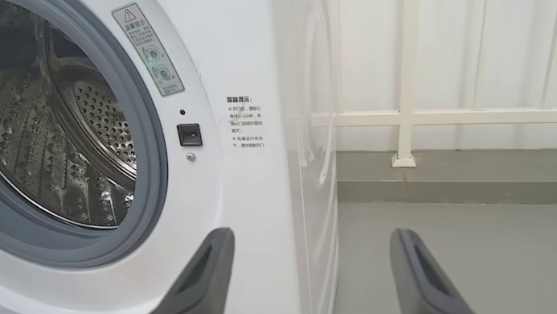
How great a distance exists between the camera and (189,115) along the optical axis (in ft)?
1.278

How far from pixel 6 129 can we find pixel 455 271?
96.2 centimetres

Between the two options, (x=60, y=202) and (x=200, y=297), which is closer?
(x=200, y=297)

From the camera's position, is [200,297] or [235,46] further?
[235,46]

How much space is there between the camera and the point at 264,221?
15.41 inches

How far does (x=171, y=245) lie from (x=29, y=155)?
460 millimetres

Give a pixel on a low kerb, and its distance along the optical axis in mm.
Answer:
(549,179), 1095 mm

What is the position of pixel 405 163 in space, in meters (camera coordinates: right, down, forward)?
(0.414, 0.020, 1.279)

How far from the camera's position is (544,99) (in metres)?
1.178

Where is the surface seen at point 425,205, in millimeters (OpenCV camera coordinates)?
(451, 149, 1183)

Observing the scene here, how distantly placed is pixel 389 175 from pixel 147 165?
95.7 cm

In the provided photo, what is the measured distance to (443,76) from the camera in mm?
1253

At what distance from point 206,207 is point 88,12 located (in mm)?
209

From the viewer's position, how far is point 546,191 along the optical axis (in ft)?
3.595

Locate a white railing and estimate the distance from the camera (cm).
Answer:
(509, 116), 119.6 cm

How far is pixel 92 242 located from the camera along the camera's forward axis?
1.598 feet

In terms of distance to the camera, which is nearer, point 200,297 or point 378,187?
point 200,297

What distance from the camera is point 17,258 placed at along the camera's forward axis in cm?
51.6

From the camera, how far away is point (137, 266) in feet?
1.556
